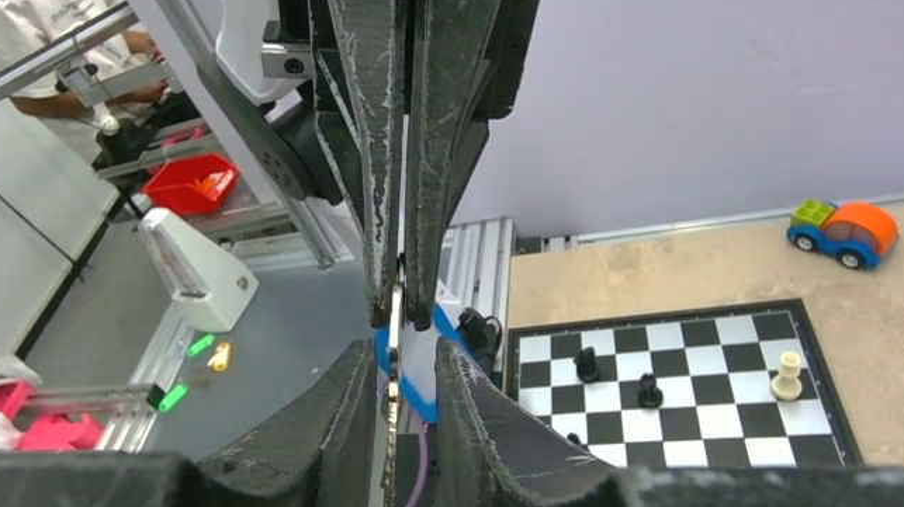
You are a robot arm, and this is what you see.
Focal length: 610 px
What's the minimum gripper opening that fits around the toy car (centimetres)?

6.1 cm

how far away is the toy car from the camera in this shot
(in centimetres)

65.7 cm

